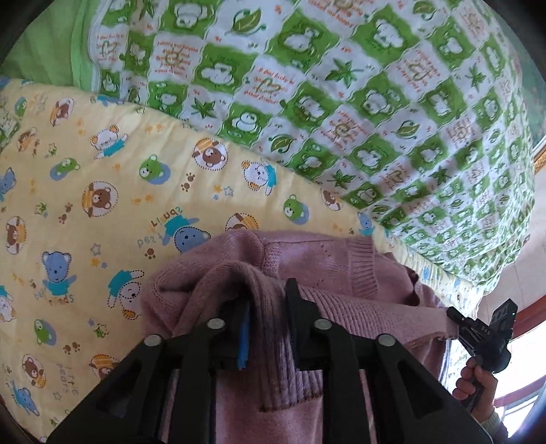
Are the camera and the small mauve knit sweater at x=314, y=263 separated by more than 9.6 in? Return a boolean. False
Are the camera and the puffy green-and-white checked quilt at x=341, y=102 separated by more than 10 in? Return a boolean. False
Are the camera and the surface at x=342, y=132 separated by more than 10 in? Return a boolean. False
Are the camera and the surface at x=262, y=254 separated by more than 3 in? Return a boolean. True
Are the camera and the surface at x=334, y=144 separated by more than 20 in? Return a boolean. False
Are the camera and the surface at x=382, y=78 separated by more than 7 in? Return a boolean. False
